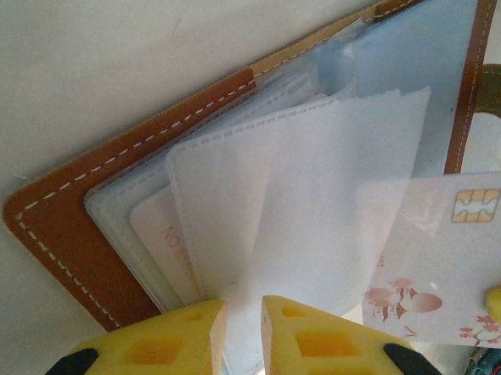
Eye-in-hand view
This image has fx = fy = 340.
Distance of the white VIP card located at (154, 221) from the gripper fingertips?
A) 0.080 metres B) 0.040 metres C) 0.057 metres
B) 0.040 metres

